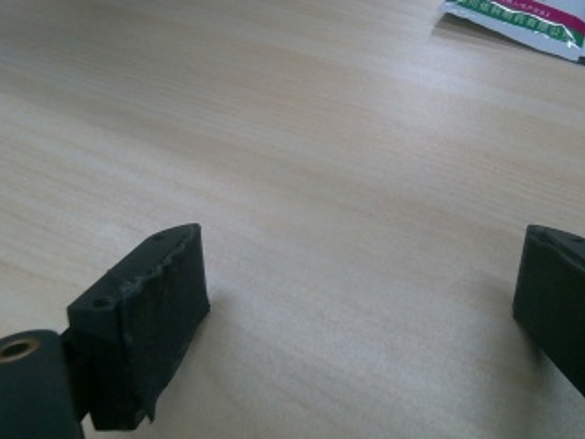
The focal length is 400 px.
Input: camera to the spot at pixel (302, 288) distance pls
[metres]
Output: around 0.106 metres
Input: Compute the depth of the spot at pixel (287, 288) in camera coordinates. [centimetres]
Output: around 10.6 centimetres
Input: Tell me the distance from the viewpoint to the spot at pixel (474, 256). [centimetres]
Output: around 10.7 centimetres
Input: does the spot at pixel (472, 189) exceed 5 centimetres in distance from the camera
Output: yes
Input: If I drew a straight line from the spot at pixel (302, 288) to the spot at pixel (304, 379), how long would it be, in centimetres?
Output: around 2.3 centimetres
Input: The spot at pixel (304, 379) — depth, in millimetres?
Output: around 94 millimetres
